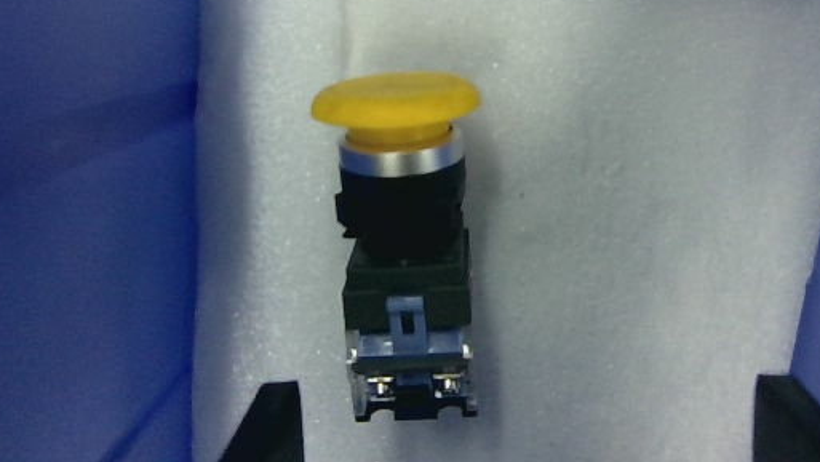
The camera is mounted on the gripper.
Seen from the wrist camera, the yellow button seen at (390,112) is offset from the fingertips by 28 millimeters to the left.
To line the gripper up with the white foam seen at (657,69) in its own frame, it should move 38 millimeters to the right and 70 millimeters up.
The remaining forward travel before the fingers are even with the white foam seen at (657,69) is 43 millimeters.
